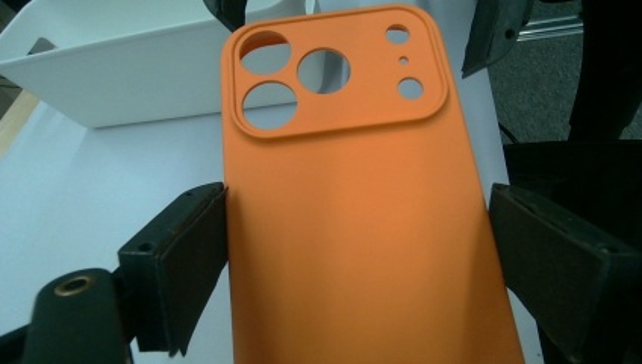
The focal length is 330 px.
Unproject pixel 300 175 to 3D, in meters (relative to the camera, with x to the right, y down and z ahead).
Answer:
(-0.006, -0.002, 0.089)

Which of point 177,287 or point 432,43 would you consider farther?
point 432,43

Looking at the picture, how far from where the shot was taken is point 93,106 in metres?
0.303

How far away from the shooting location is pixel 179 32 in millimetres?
223

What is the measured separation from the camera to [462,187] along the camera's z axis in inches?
3.43

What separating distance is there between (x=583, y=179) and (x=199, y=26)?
14.91 inches

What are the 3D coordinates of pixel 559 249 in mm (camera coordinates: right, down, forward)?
(45, 13, 62)

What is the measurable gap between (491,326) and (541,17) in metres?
1.390

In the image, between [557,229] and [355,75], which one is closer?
[557,229]

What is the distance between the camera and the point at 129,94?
0.932 feet

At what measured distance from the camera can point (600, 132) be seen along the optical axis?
41.0cm

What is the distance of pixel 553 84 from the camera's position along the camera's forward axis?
3.246 ft

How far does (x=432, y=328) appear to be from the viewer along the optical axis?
7.8 centimetres

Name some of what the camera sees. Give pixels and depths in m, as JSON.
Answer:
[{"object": "case", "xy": [356, 219], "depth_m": 0.086}]

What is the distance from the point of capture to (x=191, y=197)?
81 millimetres

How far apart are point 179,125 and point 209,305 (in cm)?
17.7

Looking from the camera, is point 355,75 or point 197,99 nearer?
point 355,75

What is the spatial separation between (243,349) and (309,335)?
0.017 meters
